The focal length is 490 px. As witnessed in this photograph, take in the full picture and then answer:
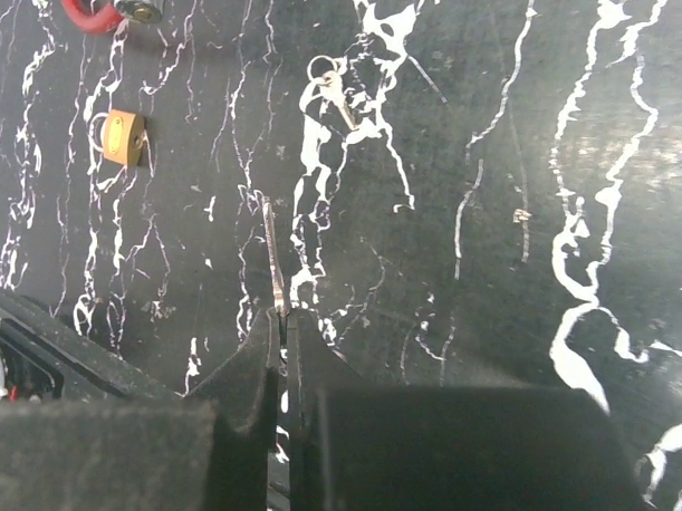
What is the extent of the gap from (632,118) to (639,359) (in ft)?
0.299

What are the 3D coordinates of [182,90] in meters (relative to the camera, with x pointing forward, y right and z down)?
(0.312, -0.106, -0.109)

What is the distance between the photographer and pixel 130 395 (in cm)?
35.5

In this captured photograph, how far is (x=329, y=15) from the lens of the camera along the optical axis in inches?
10.05

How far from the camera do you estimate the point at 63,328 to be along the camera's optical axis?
0.399 meters

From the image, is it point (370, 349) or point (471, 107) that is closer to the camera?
point (471, 107)

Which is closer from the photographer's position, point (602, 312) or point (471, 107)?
point (602, 312)

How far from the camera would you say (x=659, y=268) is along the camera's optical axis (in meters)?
0.190

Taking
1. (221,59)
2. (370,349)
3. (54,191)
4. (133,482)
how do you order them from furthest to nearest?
(54,191)
(221,59)
(370,349)
(133,482)

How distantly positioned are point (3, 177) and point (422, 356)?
1.450 feet

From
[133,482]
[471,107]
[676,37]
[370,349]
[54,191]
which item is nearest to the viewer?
[133,482]

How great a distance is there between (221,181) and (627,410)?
0.774 feet

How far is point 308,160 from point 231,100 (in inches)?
2.76

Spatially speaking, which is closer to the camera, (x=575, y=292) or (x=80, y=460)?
(x=80, y=460)

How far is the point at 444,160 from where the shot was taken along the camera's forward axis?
22.8 cm

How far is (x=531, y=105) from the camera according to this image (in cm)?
20.9

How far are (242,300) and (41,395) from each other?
0.266 metres

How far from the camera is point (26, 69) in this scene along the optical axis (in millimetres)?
415

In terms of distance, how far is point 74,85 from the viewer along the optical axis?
1.237 ft

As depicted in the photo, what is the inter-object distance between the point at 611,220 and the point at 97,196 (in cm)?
34.2

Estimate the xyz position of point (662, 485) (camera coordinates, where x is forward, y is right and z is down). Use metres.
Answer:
(0.192, 0.119, 0.086)

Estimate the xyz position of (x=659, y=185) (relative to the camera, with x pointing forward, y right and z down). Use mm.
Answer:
(189, 116, -26)

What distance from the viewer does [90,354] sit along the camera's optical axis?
0.379 m
